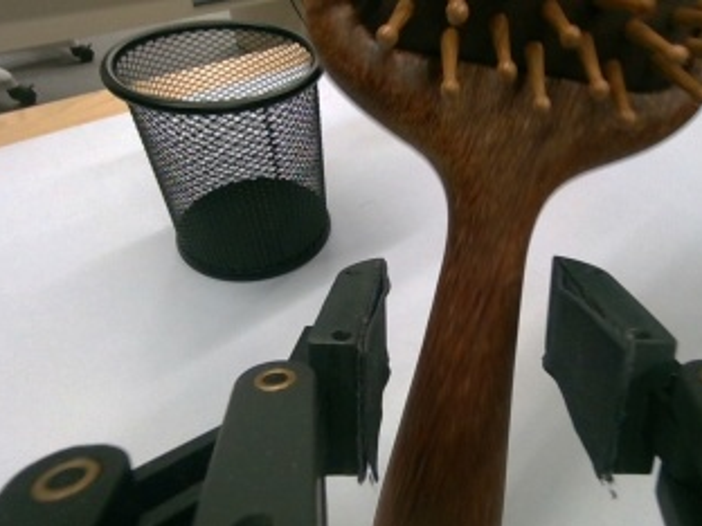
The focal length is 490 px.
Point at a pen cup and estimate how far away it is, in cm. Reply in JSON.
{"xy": [214, 79], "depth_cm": 24.1}
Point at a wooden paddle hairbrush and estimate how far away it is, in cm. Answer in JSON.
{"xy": [529, 88], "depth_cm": 8.1}
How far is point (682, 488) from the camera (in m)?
0.065
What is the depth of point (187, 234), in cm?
23.7
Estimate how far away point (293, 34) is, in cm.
23.1
